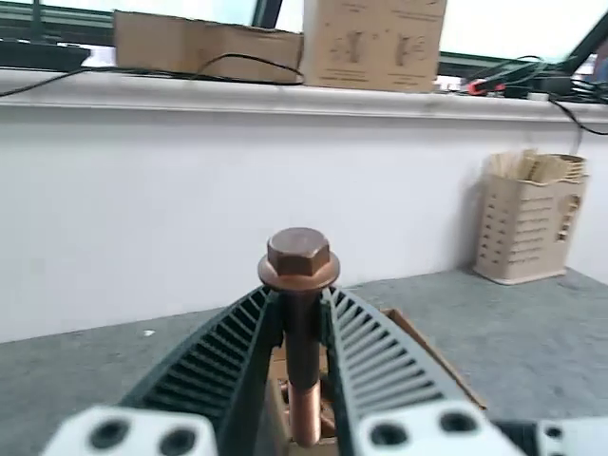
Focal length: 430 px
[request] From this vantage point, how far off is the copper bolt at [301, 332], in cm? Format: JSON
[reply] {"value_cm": 13.3}
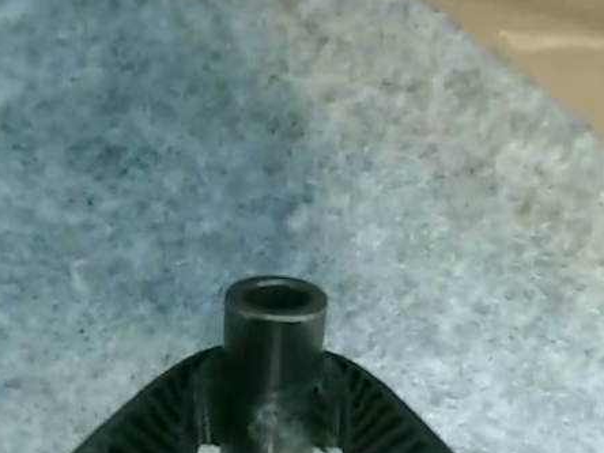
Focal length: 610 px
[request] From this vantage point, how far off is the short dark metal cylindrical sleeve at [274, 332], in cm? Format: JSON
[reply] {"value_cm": 10.4}
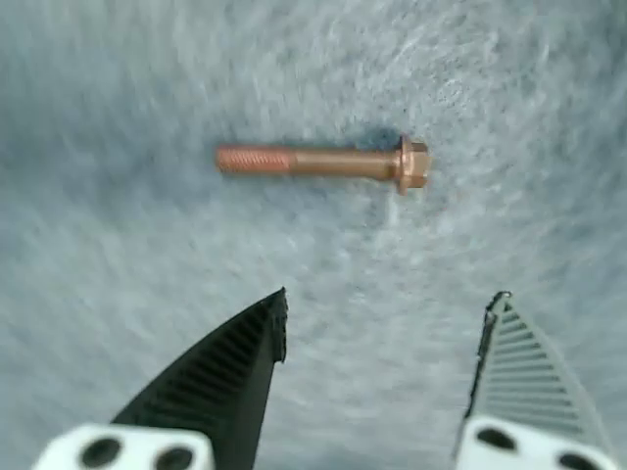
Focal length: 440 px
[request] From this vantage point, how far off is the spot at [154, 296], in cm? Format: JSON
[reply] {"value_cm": 18.3}
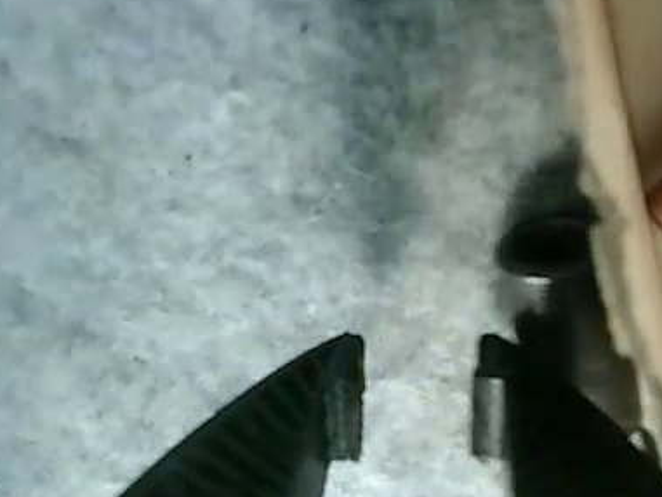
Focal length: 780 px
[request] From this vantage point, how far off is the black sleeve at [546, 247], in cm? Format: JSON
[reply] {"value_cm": 11.7}
